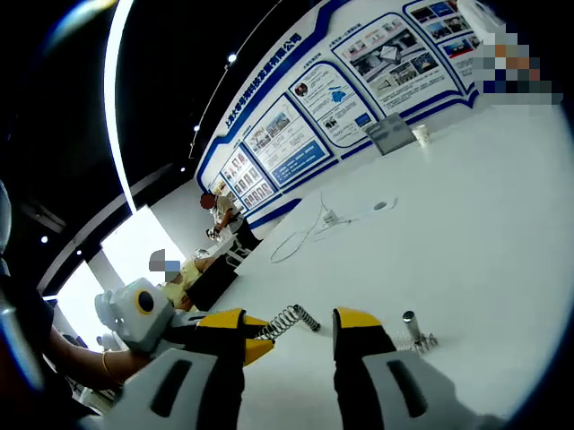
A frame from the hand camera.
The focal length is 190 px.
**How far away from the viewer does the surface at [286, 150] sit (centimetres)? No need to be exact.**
Around 265 centimetres.

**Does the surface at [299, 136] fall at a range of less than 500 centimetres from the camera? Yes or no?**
Yes.

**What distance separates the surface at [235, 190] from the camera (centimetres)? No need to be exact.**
Around 396 centimetres.

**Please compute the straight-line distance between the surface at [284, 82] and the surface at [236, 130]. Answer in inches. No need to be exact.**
Around 51 inches.

